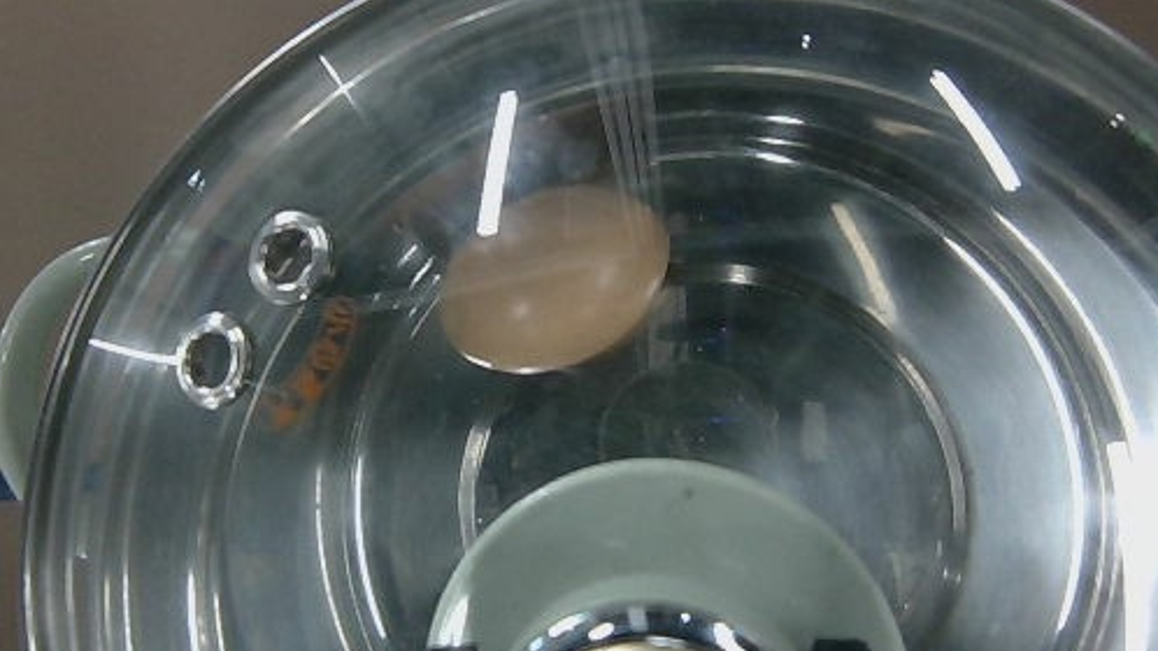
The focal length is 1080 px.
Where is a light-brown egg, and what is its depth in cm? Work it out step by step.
Pixel: (556, 275)
Edge pixels: (469, 359), (642, 204)
Apparent size = sqrt((642 - 469)^2 + (359 - 204)^2) = 232 px
Physical size ≈ 6.1 cm
Distance = focal length * physical size / apparent size = 1080 * 6.1 / 232 = 28.4 cm
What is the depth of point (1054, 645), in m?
0.263
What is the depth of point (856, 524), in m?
0.284
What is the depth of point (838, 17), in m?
0.199
